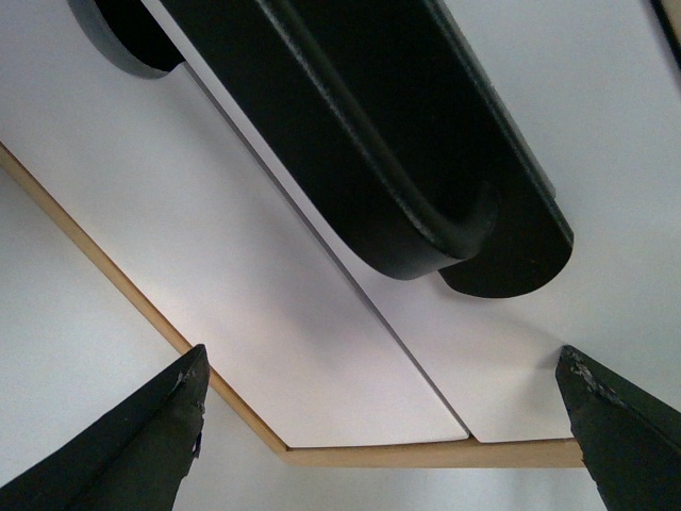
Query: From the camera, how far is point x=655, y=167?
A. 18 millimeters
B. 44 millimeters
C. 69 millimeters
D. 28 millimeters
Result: C. 69 millimeters
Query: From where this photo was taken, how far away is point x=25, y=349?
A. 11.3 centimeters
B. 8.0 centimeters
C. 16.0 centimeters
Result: C. 16.0 centimeters
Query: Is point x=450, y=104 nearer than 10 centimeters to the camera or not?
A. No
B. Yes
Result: B. Yes
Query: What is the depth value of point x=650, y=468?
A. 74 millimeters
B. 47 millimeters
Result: A. 74 millimeters
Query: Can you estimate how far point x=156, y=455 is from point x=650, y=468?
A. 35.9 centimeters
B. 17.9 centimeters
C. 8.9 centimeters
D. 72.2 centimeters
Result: C. 8.9 centimeters
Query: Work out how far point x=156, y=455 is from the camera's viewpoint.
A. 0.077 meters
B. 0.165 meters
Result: A. 0.077 meters
